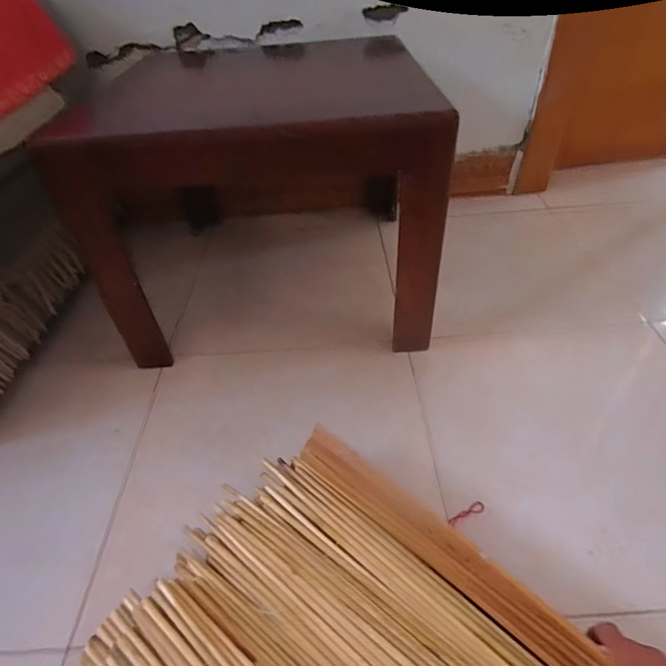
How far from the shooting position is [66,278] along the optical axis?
93.7cm

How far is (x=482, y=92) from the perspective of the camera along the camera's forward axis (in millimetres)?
1068

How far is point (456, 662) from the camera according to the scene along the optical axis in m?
0.455

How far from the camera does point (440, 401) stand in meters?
0.757

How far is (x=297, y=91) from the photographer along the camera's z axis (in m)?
1.043

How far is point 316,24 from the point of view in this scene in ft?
3.157

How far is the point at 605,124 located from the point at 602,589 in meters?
1.275

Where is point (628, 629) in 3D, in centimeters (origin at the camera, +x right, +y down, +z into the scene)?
(48.7, 49.0, 70.3)

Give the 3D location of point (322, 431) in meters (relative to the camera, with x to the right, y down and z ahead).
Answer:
(-0.015, 0.140, 0.609)

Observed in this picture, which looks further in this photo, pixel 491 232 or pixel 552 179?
pixel 552 179

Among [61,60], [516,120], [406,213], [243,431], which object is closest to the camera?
[406,213]

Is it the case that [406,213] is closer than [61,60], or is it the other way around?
[406,213]

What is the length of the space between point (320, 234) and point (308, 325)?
1.240 feet

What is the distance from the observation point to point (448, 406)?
74.8cm

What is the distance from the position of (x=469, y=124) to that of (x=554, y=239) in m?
0.373

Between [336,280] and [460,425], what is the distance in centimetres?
46.2

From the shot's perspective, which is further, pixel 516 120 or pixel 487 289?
pixel 516 120

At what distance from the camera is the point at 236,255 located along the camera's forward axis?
43.46 inches

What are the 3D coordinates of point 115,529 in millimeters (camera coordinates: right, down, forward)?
(-314, 284, 616)

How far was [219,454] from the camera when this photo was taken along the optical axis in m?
0.690

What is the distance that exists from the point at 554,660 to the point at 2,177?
42.27 inches

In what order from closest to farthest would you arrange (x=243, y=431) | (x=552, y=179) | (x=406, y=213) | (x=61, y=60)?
(x=406, y=213) < (x=243, y=431) < (x=61, y=60) < (x=552, y=179)

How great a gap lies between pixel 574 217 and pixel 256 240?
2.863 feet
